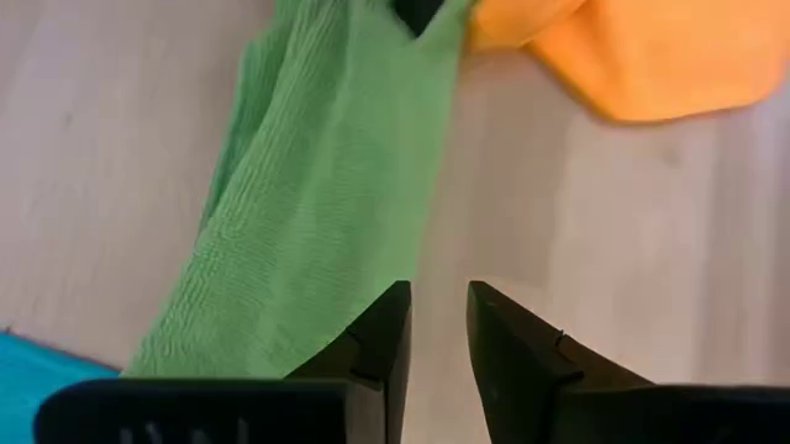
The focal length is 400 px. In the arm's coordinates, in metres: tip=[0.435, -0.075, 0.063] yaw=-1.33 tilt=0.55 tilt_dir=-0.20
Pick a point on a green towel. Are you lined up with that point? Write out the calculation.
Green towel: at (309, 242)
Going straight down, the gripper lands at: (383, 290)
Offset right in the picture ≈ -0.032 m
Offset up in the picture ≈ 0.019 m
Picture right, in the arm's axes = (cos(yaw), sin(yaw)) = (cos(-1.33), sin(-1.33)) = (0.238, -0.971)
Picture up, in the arm's axes = (-sin(yaw), cos(yaw)) = (0.971, 0.238)
Move = offset right × picture right + offset up × picture up = -0.032 × (0.238, -0.971) + 0.019 × (0.971, 0.238) = (0.011, 0.036) m
Goal = tip + move = (0.435, -0.075) + (0.011, 0.036) = (0.446, -0.039) m
Distance to move = √(0.011² + 0.036²) = 0.038 m
Lined up (within 0.02 m)? 0.038 ≥ 0.02, so no
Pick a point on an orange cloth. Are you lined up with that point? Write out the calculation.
Orange cloth: at (664, 59)
Going straight down, the gripper lands at: (383, 290)
Offset right in the picture ≈ 0.144 m
Offset up in the picture ≈ 0.116 m
Picture right, in the arm's axes = (cos(yaw), sin(yaw)) = (cos(-1.33), sin(-1.33)) = (0.238, -0.971)
Picture up, in the arm's axes = (-sin(yaw), cos(yaw)) = (0.971, 0.238)
Move = offset right × picture right + offset up × picture up = 0.144 × (0.238, -0.971) + 0.116 × (0.971, 0.238) = (0.147, -0.112) m
Goal = tip + move = (0.435, -0.075) + (0.147, -0.112) = (0.582, -0.187) m
Distance to move = √(0.147² + (-0.112)²) = 0.185 m
Lined up (within 0.02 m)? 0.185 ≥ 0.02, so no
